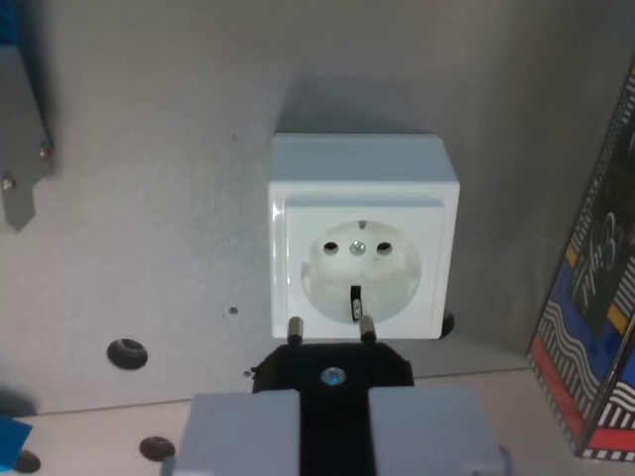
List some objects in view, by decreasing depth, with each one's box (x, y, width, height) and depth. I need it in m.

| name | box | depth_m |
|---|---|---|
| blue plastic part | [0, 416, 32, 56] | 0.278 |
| colorful patterned box | [529, 66, 106, 395] | 0.226 |
| grey metal bracket | [0, 46, 53, 185] | 0.208 |
| white power socket | [269, 134, 190, 204] | 0.188 |

